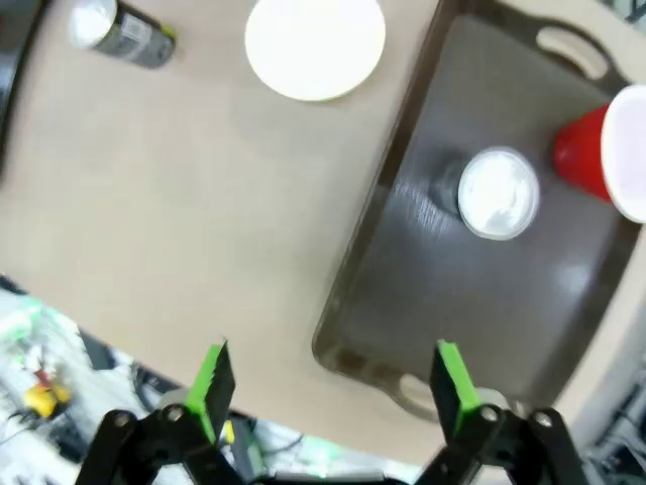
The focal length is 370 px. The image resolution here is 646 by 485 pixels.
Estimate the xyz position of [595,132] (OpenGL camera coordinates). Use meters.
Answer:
(0.195, 0.086, -0.208)

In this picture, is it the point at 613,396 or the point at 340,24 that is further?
the point at 613,396

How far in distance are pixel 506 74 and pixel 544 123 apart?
2.37 inches

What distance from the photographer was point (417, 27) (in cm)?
29.4

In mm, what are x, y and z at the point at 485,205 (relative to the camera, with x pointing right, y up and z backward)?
(95, 27, -207)

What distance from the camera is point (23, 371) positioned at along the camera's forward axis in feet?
1.879

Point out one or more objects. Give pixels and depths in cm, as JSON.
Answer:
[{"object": "tray", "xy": [404, 293], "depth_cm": 34.8}]

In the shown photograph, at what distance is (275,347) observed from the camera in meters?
0.380

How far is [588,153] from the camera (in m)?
0.220

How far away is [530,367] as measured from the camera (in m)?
0.354

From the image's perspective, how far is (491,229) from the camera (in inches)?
8.22

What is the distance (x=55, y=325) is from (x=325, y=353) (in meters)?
0.603

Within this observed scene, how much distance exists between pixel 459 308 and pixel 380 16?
10.93 inches

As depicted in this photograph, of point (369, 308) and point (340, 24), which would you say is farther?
point (369, 308)

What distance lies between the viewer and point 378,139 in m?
0.322

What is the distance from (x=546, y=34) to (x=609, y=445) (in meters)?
1.947

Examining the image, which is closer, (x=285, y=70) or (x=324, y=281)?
(x=285, y=70)

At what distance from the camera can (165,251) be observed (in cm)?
36.9
